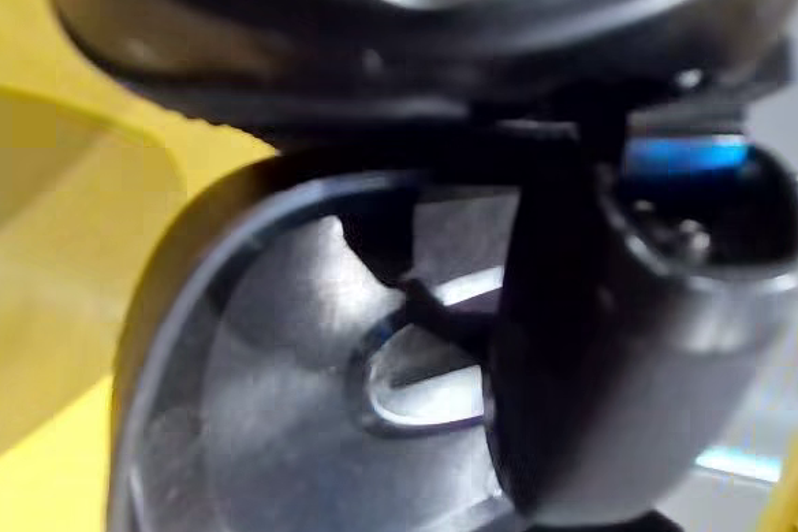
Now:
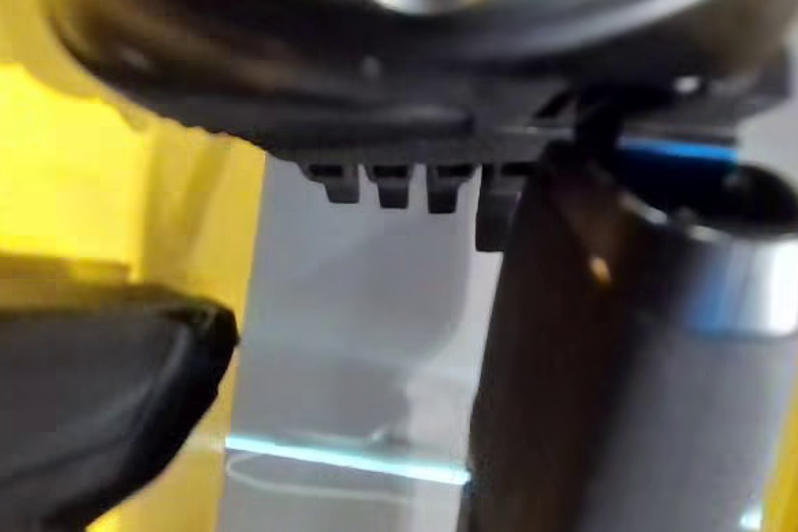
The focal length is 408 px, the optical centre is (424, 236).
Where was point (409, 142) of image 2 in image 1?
on the gripper
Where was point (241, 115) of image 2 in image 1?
on the gripper
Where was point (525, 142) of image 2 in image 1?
on the gripper
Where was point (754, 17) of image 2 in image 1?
on the gripper
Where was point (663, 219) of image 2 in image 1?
on the gripper
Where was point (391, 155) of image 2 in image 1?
on the gripper
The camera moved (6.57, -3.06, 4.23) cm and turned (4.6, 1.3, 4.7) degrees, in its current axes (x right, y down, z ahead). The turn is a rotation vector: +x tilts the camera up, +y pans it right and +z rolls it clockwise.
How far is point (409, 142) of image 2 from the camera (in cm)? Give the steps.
In image 1: it moves with the camera, so can't triangulate
Depth by eye: about 6.8 cm
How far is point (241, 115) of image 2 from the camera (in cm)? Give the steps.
In image 1: it moves with the camera, so can't triangulate
Depth by eye: about 6.0 cm
